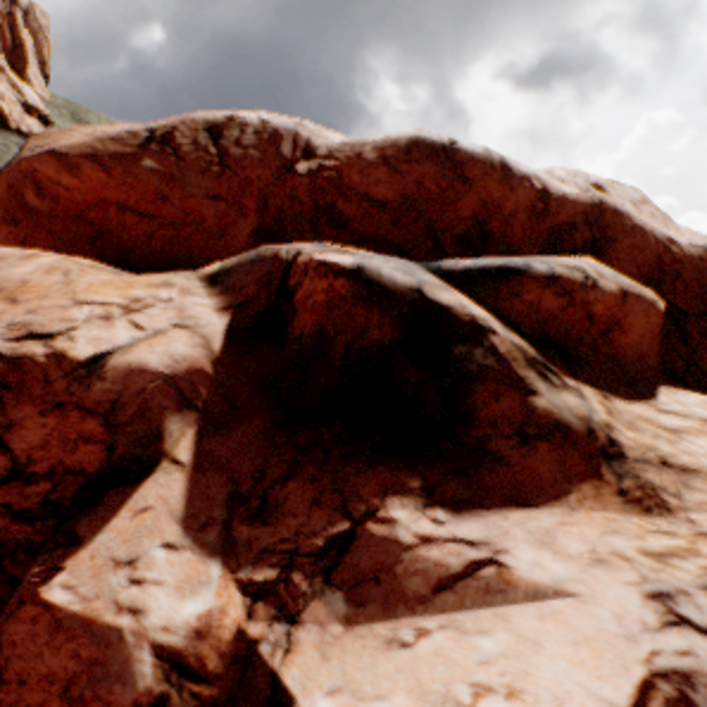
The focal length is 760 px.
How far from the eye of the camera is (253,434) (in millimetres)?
16380

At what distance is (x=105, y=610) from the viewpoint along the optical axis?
448 inches

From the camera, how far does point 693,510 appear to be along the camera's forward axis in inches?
601

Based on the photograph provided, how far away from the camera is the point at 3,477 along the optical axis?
48.4 ft

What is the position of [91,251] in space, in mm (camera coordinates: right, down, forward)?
(-8421, -3122, 24829)

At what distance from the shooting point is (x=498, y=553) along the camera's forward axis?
13572 mm

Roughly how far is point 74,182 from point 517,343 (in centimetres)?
1449

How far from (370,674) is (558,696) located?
116 inches

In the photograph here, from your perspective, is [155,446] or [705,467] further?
[705,467]

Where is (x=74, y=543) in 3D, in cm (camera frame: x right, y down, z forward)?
(-503, 347, 1325)

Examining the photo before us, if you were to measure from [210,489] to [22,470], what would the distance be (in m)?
3.80

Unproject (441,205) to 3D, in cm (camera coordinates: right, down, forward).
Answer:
(256, -417, 2327)

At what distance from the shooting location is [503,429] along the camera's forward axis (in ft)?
54.5

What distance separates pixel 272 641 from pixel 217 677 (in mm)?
1059

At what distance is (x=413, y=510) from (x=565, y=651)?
4.45m

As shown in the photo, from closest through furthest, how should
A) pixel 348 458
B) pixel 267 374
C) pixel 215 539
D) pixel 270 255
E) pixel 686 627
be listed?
pixel 686 627
pixel 215 539
pixel 348 458
pixel 267 374
pixel 270 255

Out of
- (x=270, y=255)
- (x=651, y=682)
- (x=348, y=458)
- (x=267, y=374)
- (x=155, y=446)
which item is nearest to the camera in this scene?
(x=651, y=682)

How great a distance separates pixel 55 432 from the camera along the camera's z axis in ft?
49.1

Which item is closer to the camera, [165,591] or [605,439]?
[165,591]

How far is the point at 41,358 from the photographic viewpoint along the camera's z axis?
1574 centimetres

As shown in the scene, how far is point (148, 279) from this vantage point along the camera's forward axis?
20.2m

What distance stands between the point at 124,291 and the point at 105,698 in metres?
10.8

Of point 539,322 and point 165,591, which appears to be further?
point 539,322
